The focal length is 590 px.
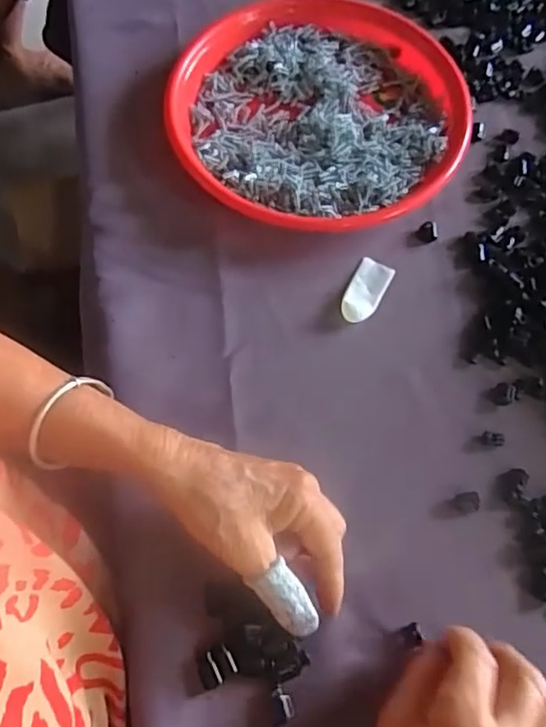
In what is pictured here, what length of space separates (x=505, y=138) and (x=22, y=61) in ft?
3.216

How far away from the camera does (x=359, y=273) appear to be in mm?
457

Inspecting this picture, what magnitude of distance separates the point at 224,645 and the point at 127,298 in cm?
25.4

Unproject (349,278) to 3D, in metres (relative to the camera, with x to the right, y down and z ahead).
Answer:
(0.058, -0.062, 0.456)

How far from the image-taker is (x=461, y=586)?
0.363 metres

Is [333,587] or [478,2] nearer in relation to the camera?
[333,587]

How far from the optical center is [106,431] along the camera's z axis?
0.314m

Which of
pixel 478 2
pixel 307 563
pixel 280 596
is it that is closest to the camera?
pixel 280 596

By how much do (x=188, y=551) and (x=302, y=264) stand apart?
0.227 metres

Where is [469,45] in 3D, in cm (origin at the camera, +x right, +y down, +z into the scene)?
(17.4, -27.7, 54.6)

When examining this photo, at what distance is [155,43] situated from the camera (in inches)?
22.24

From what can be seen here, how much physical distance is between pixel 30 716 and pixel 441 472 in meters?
0.276

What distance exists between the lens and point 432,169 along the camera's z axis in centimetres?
47.1

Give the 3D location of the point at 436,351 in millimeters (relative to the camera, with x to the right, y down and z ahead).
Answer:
(119, -6, 433)

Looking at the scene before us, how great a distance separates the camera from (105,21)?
1.871 ft

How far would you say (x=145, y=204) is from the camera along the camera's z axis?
1.554ft

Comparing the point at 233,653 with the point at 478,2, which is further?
the point at 478,2

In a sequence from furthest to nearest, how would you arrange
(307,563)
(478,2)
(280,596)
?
(478,2)
(307,563)
(280,596)

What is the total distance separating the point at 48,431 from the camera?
0.321m

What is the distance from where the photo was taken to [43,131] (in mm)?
1165

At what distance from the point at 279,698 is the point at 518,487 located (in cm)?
20.2

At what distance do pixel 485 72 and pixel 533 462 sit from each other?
0.349 metres
